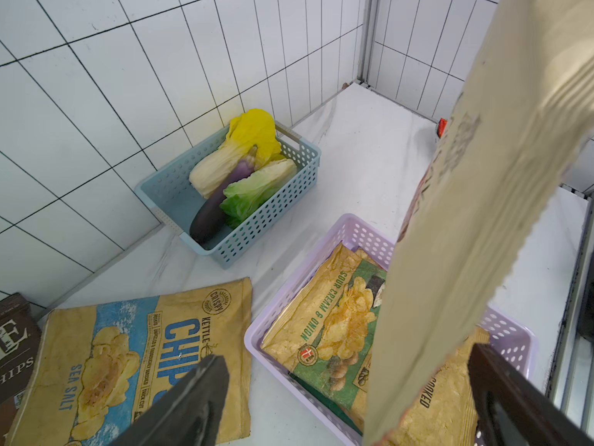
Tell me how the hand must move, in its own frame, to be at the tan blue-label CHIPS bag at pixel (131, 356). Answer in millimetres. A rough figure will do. 296 millimeters to the left; 255 millimeters down; 190 millimeters forward
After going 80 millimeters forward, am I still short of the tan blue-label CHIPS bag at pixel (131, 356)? yep
